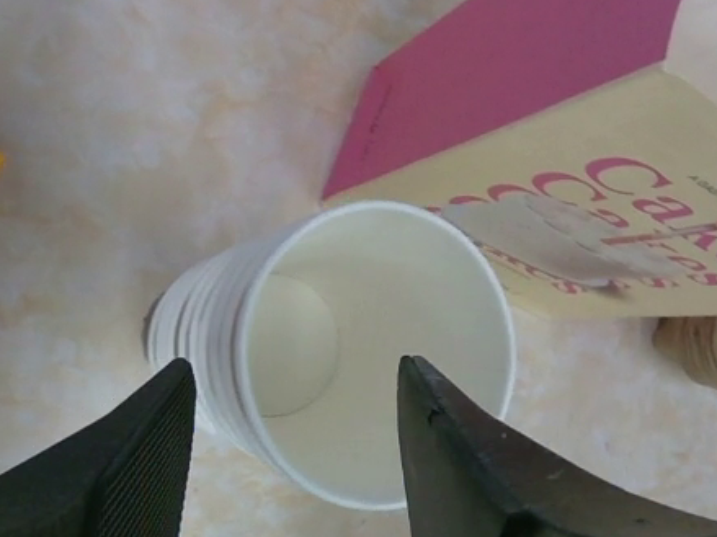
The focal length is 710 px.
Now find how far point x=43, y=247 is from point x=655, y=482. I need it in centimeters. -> About 51.5cm.
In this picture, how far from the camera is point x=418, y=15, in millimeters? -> About 525mm.
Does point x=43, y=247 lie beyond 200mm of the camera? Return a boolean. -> True
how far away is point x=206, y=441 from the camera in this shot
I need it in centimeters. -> About 44.0cm.
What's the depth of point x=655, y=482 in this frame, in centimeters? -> About 60.6cm.
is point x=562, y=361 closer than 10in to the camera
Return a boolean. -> False
